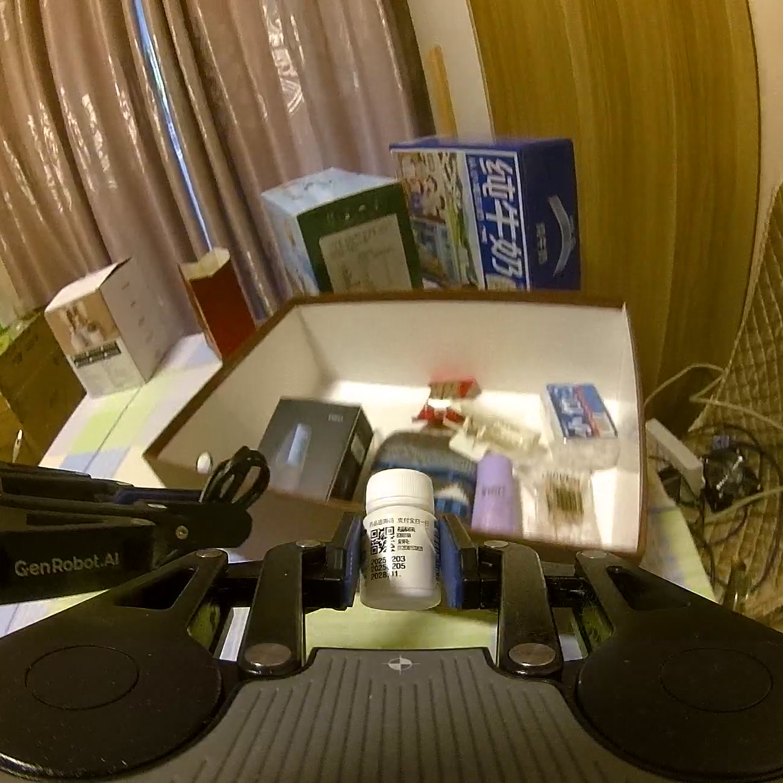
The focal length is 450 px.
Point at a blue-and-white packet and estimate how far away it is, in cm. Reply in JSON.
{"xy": [580, 410], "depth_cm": 36.0}
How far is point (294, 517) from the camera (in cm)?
26.1
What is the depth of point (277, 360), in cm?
45.2
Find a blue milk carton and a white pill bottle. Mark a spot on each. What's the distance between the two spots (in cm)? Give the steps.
Blue milk carton: pixel (521, 211), depth ≈ 43.4 cm
White pill bottle: pixel (401, 536), depth ≈ 13.0 cm
Gap across the image ≈ 28.6 cm
Depth gap = 43.4 - 13.0 = 30.4 cm
Straight-line distance = sqrt(gap across the image^2 + depth gap^2) = sqrt(28.6^2 + 30.4^2) = 41.7 cm
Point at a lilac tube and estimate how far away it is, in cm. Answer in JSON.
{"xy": [496, 491], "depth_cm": 33.5}
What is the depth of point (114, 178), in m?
1.17
